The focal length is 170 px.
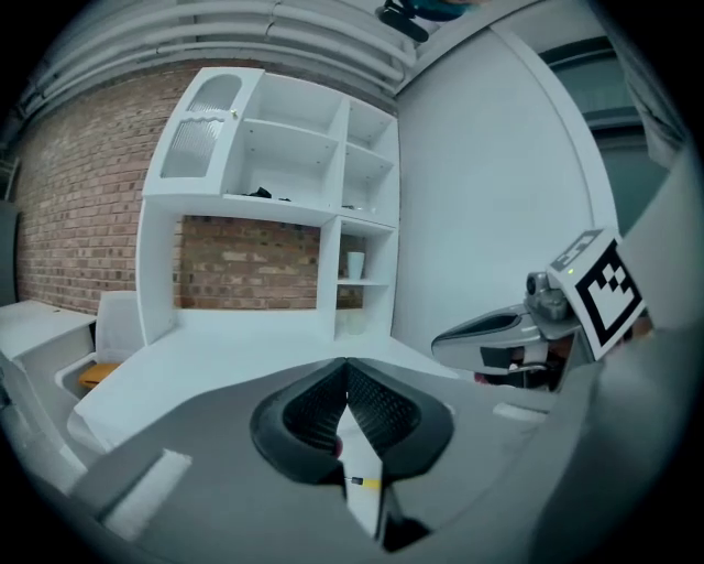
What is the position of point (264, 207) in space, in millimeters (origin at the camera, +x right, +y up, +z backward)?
(-312, 260, -533)

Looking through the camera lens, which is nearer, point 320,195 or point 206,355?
point 206,355

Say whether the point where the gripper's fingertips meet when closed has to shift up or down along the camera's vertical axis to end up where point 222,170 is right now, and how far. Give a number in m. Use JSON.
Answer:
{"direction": "up", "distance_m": 0.403}

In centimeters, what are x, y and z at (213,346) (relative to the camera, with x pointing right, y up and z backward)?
(-49.0, -24.0, -47.1)

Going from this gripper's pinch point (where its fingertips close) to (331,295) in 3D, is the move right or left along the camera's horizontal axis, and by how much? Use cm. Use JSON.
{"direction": "left", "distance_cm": 8.1}

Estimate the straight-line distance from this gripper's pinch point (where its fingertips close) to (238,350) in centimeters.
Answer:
57.4

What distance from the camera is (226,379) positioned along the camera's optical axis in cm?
33.1

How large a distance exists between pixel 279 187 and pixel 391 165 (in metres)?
0.556

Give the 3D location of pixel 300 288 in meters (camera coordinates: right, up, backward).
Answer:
(-0.271, -0.046, -0.876)

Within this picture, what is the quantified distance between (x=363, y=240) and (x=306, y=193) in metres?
0.435

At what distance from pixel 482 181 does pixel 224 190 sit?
1109 millimetres

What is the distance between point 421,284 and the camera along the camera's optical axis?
0.992m

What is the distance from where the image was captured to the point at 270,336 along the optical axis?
0.636 m

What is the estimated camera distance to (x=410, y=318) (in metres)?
1.061

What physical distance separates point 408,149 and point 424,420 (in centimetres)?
150.2

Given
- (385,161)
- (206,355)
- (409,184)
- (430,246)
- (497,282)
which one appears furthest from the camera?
(409,184)

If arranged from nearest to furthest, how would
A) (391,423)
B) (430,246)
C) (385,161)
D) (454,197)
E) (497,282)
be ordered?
(391,423) < (497,282) < (385,161) < (454,197) < (430,246)

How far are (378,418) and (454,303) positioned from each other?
89.5 centimetres

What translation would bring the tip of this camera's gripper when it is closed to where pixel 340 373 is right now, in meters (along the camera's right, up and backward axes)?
(-0.014, -0.005, 0.015)

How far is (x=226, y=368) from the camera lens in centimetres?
37.5

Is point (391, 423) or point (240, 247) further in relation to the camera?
point (240, 247)

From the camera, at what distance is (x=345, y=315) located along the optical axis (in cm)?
87.9

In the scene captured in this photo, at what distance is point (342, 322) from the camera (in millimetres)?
856

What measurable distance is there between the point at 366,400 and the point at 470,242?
0.899 meters

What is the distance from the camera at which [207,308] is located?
66.8cm

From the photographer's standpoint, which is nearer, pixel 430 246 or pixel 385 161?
pixel 385 161

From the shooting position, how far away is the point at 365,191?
0.907 m
